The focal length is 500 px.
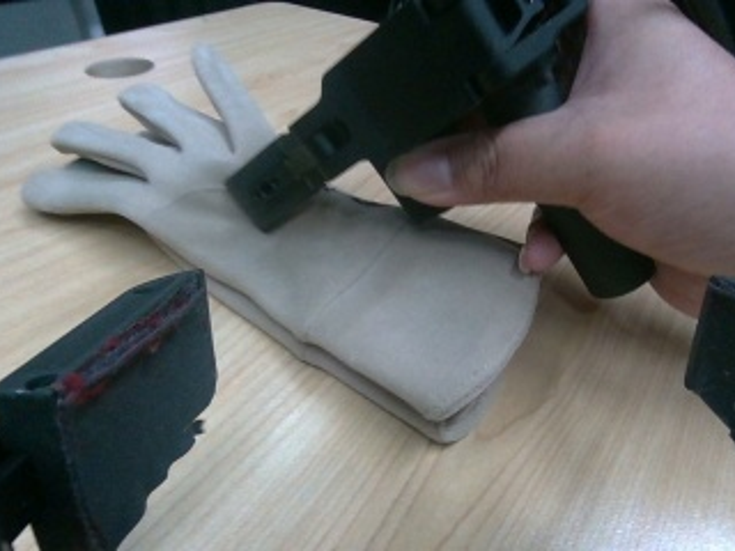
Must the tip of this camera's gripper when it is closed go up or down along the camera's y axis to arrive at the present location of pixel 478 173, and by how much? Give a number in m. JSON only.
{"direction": "up", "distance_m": 0.037}

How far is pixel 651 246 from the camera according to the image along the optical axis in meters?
0.132

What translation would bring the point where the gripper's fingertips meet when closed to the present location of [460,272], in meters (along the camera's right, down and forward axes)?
(0.014, -0.009, 0.056)

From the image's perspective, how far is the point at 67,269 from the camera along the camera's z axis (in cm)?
21.8

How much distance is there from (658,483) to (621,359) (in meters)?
0.048

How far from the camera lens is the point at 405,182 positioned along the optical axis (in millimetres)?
151

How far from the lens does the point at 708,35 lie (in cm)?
13.0

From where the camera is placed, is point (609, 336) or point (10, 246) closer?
point (609, 336)

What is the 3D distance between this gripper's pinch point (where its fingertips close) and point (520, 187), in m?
0.050

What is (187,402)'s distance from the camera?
8.2 cm

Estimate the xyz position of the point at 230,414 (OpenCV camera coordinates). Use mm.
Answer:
(-43, 44, 162)

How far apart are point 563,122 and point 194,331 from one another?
10.7 cm

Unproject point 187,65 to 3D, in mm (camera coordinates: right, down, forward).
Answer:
(-147, -172, 419)

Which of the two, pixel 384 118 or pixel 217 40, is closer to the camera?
pixel 384 118

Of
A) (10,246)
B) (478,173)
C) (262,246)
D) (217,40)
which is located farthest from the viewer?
(217,40)

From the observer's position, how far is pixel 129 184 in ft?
0.735

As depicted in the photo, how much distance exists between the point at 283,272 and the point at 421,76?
9.1 centimetres

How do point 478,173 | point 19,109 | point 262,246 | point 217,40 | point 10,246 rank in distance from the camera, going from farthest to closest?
point 217,40
point 19,109
point 10,246
point 262,246
point 478,173

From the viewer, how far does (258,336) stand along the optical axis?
0.615 ft

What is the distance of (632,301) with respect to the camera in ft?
0.655

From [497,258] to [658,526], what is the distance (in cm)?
9.2

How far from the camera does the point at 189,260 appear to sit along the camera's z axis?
0.207 m

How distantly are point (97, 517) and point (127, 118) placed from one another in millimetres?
329

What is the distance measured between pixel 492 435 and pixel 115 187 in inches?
7.35

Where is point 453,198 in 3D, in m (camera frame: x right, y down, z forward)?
(0.026, -0.023, 0.150)

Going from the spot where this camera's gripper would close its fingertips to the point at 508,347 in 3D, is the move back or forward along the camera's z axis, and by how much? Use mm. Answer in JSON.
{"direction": "forward", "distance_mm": 37}

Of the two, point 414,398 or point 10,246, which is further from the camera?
point 10,246
